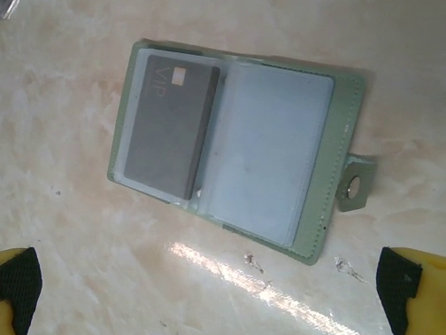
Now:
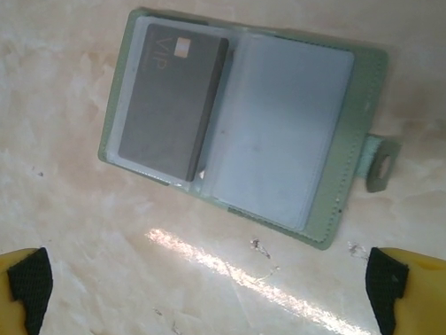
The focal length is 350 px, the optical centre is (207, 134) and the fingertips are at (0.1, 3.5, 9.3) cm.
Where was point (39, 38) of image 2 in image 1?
[56, 69]
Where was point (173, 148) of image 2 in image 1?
[172, 169]
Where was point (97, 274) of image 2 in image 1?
[108, 286]
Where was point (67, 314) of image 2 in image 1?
[82, 324]
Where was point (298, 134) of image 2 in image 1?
[284, 154]
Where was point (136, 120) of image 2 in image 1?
[139, 143]
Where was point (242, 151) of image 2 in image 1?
[234, 172]
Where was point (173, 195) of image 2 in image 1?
[175, 212]
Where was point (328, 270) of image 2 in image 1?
[317, 285]
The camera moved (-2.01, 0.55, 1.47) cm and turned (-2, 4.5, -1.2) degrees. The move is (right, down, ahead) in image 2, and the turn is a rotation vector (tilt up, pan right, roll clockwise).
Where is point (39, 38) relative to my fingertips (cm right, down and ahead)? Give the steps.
In image 1: (56, 69)
Lens distortion: small
Without the rotation = (56, 69) rotated by (2, -4.5, 1.2) degrees = (23, 50)
Disparity in x = 23 - 39 = -16 px
Pixels from centre = 23 - 207 = -184 px
Depth = (focal length * move right - pixels from centre * move ahead) / disparity = (350 * (-2.01) - (-184) * 1.47) / (-16) = (-703.5 - (-270.48)) / (-16) = -433.02 / (-16) = 27.1 cm
Right of the camera ≈ -13.2 cm
Down from the camera ≈ -7.5 cm
From the fingertips = (right, down, depth) - fingertips = (-13.2, -7.5, 27.1) - (0.1, 3.5, 9.3) = (-13.3, -11.0, 17.8) cm
If I closed now, would that point be between the fingertips? no
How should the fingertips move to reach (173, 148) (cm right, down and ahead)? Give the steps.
In image 1: (172, 169)
Lens distortion: small
Without the rotation = (172, 169) rotated by (2, -4.5, 1.2) degrees = (143, 156)
Disparity in x = 143 - 173 = -30 px
Pixels from centre = 143 - 207 = -64 px
Depth = (focal length * move right - pixels from centre * move ahead) / disparity = (350 * (-2.01) - (-64) * 1.47) / (-30) = (-703.5 - (-94.08)) / (-30) = -609.42 / (-30) = 20.3 cm
Right of the camera = (x - centre x) * depth / focal length = (173 - 207) * 20.3 / 350 = -2.0 cm
Down from the camera = (y - centre y) * depth / focal length = (148 - 134) * 20.3 / 350 = 0.8 cm
From the fingertips = (right, down, depth) - fingertips = (-2.0, 0.8, 20.3) - (0.1, 3.5, 9.3) = (-2.1, -2.7, 11.0) cm
If I closed now, would that point be between the fingertips? no
